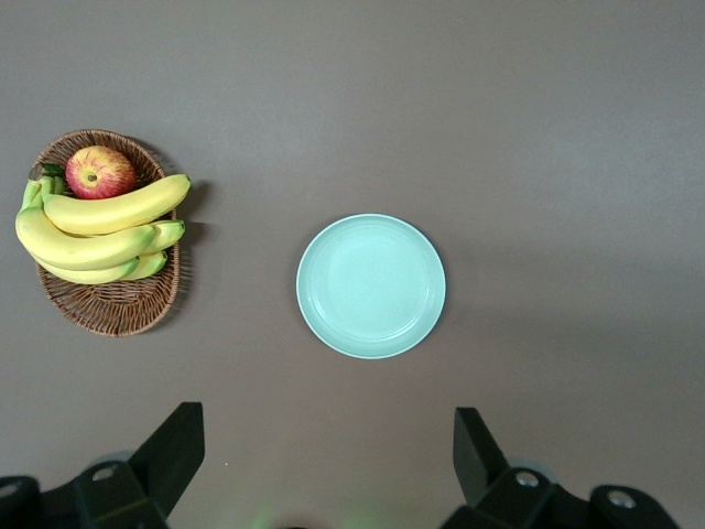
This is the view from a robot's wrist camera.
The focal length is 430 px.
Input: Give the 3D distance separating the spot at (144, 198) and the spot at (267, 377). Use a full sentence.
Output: Measured point to point, the spot at (144, 198) and the spot at (267, 377) are 0.300 m apart.
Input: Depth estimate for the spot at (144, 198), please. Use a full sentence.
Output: The camera is separated from the spot at (144, 198) by 0.514 m.
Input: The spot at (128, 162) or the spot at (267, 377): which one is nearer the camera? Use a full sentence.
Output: Of the spot at (128, 162) and the spot at (267, 377), the camera is closer to the spot at (128, 162).
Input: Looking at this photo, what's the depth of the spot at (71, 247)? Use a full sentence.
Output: The spot at (71, 247) lies at roughly 0.498 m from the camera.
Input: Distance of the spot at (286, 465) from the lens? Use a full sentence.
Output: The range from the camera to the spot at (286, 465) is 0.660 m.
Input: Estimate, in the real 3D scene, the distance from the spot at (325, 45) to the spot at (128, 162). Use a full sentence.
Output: distance from the spot at (325, 45) to the spot at (128, 162) is roughly 0.291 m
